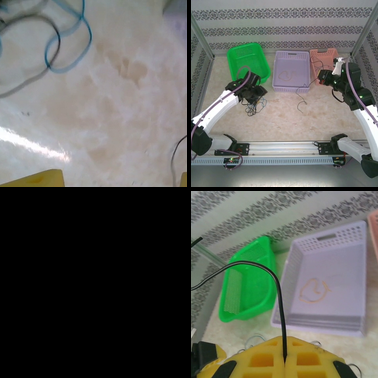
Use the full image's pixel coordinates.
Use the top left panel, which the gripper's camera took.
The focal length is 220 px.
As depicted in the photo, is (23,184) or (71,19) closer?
(23,184)

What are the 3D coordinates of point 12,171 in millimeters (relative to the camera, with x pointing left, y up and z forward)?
(88, -86, 247)

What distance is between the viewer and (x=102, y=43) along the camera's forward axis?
234mm

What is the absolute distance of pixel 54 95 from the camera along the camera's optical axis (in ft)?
0.773

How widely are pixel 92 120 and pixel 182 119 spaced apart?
14.6 cm

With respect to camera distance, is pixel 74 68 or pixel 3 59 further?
pixel 74 68

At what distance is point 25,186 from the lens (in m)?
0.078

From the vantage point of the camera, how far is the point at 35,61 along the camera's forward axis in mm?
218

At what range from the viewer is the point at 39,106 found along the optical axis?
0.234 metres

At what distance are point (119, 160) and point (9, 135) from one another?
0.146 m

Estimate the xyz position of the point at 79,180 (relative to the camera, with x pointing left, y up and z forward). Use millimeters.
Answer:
(18, -113, 285)

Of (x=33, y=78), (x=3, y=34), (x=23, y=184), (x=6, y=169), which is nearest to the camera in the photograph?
(x=23, y=184)

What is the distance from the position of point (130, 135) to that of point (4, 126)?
0.504ft

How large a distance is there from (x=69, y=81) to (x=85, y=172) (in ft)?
0.414

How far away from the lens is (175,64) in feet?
0.908

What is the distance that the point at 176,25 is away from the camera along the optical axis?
23.5 cm

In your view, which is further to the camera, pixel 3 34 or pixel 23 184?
pixel 3 34

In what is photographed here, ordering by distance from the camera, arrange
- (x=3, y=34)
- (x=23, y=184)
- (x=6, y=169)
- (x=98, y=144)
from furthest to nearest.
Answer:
(x=98, y=144) > (x=6, y=169) > (x=3, y=34) > (x=23, y=184)

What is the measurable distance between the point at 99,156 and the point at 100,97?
0.083 metres

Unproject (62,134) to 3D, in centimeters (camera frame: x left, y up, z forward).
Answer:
(3.5, -4.7, 25.4)

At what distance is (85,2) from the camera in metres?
0.215

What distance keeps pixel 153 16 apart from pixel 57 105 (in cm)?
14.6

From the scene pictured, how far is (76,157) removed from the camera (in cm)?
27.1
